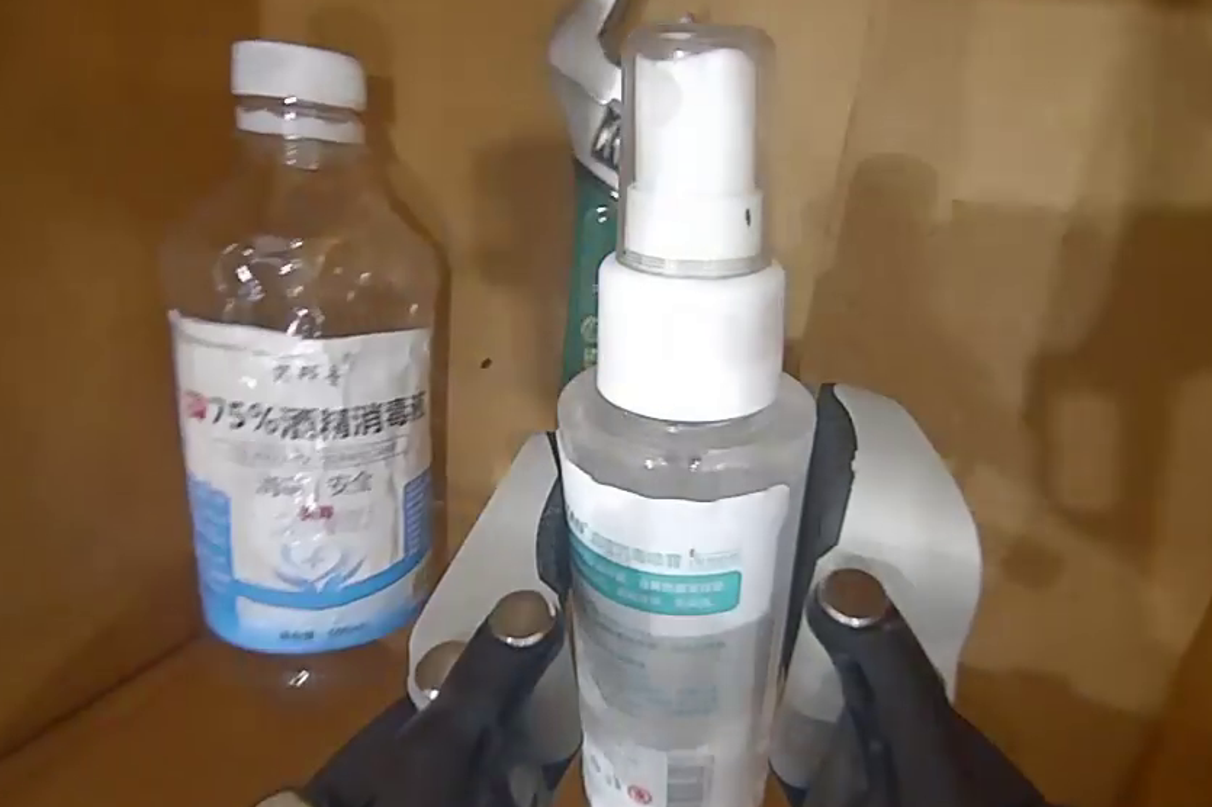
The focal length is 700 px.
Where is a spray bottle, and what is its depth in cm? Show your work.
Position in the image: (684, 441)
Edge pixels: (559, 443), (810, 443)
Span in the image = 810 - 559 = 251 px
Physical span: about 3.7 cm
Depth = focal length * physical span / span in the image = 700 * 3.7 / 251 = 10.3 cm
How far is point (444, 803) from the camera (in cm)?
6.6
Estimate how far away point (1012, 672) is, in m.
0.19
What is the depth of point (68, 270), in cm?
15.8
